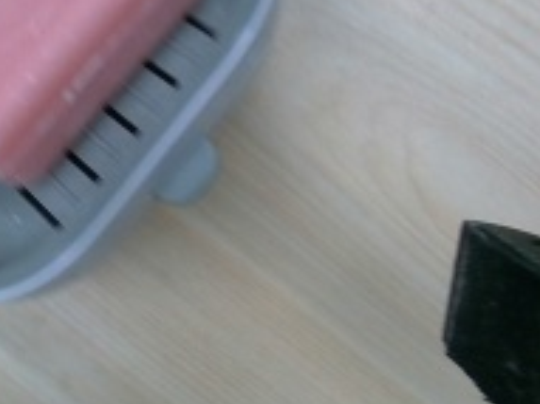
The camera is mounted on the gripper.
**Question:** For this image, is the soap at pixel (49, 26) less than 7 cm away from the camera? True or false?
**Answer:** False.

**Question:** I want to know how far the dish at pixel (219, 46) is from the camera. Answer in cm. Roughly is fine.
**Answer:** Approximately 17 cm.

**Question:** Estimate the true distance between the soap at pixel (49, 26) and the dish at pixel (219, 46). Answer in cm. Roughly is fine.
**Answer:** About 5 cm, straight-line.

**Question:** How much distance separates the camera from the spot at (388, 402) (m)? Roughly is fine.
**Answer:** About 0.21 m.

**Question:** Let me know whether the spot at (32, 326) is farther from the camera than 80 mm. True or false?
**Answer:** True.

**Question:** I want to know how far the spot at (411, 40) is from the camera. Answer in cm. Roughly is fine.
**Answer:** About 22 cm from the camera.

